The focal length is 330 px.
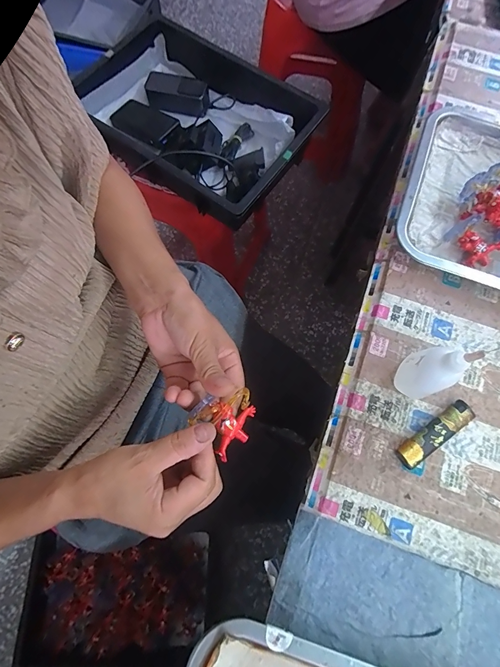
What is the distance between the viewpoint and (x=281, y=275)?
3.683ft

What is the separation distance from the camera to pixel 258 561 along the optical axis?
2.881 ft

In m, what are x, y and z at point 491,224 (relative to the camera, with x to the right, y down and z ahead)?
(0.251, -0.113, 0.346)

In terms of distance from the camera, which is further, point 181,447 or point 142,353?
point 142,353

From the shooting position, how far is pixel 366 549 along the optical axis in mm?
273

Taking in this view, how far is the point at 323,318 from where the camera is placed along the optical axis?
1081mm

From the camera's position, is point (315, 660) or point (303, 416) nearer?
point (315, 660)

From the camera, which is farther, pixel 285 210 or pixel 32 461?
pixel 285 210

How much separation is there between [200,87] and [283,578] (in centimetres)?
85.3

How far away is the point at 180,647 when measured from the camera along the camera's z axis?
2.627 ft

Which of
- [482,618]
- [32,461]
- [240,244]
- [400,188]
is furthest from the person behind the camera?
[240,244]

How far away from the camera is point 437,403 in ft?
1.019

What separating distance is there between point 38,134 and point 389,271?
31.9 cm

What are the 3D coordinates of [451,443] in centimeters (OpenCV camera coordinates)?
(18.2, 9.9, 30.0)

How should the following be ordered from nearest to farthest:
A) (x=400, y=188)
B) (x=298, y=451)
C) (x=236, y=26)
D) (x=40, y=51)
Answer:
(x=40, y=51)
(x=400, y=188)
(x=298, y=451)
(x=236, y=26)

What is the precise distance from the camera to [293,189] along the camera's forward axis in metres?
1.215

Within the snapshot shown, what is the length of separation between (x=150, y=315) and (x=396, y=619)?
318mm

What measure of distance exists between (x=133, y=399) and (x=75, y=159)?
24.9cm

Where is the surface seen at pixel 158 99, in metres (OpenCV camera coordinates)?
(-0.198, -0.503, 0.715)

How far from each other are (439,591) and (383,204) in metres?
0.902

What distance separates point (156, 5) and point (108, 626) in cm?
211.6

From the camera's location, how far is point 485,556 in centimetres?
27.5

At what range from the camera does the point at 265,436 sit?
1.871 feet
